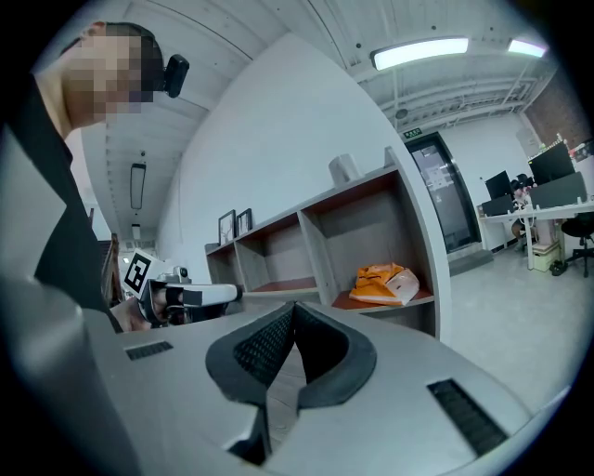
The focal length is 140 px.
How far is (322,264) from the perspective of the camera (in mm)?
381

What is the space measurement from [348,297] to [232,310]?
0.67m

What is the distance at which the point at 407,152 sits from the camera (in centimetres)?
31.3

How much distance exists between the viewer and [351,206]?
41.5 cm

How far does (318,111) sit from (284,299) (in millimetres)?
801

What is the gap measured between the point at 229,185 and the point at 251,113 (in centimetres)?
47.3

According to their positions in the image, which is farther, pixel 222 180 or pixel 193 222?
pixel 193 222

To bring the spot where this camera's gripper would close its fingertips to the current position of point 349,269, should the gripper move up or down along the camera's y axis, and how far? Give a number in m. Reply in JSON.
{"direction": "down", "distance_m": 0.052}

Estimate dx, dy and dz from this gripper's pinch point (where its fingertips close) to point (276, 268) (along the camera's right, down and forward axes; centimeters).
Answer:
(-7.9, 8.6, 48.5)

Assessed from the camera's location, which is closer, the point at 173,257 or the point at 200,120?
the point at 200,120

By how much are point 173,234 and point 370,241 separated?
2.30 meters

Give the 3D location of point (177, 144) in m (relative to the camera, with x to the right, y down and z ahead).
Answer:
(-1.594, -1.230, 1.350)

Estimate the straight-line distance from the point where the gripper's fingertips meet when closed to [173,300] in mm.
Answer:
181

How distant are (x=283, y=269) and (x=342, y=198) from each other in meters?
0.36

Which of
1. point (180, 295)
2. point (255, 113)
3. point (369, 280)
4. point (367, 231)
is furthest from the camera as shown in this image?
point (255, 113)

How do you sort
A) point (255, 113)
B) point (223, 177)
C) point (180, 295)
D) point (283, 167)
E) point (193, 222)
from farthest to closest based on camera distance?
point (193, 222), point (223, 177), point (255, 113), point (283, 167), point (180, 295)

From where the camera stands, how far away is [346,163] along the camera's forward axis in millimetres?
315

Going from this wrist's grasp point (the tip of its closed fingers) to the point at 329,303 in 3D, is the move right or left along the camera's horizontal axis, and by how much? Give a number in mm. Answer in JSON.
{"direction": "right", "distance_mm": 94}

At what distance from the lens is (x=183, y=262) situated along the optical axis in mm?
1334

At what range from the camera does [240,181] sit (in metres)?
0.71

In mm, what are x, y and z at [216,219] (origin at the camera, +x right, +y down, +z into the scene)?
(-525, -106, 854)

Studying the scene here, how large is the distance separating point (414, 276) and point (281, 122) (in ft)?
2.53

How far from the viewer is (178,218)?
1422 mm

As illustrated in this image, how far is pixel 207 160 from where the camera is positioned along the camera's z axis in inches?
38.58

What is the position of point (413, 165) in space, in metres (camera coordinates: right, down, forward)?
(0.340, -0.205, 0.310)

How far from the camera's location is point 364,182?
0.28 m

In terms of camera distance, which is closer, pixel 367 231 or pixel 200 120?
pixel 367 231
